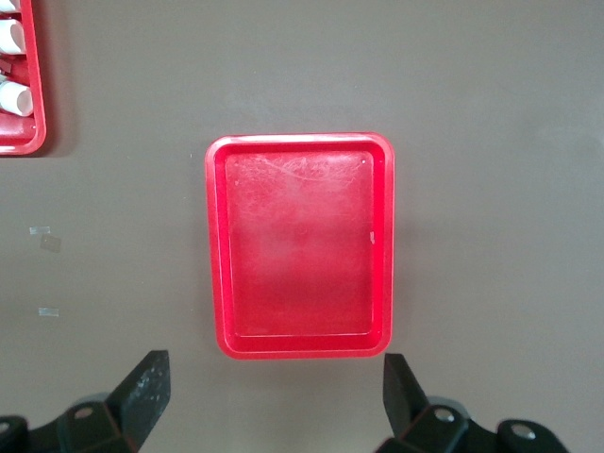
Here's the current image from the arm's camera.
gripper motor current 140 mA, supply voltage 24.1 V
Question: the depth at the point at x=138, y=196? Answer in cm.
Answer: 54.8 centimetres

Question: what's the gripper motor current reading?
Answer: The gripper motor current is 140 mA.

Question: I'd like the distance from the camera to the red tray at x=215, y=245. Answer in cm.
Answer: 53.1 centimetres

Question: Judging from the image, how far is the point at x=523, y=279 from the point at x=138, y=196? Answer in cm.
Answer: 60.7 centimetres

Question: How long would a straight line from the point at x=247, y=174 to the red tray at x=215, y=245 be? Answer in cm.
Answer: 11.5 centimetres

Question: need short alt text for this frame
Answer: Empty red tray on a grey surface, with black gripper fingers below and part of another tray at top left.

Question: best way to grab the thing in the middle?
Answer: Grip it by the raised rim.

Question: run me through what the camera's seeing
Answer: An empty red tray sits near the middle of a plain grey surface. Part of a second red tray holding white cylindrical items shows at the top left. Two black gripper fingers reach in from the bottom edge.

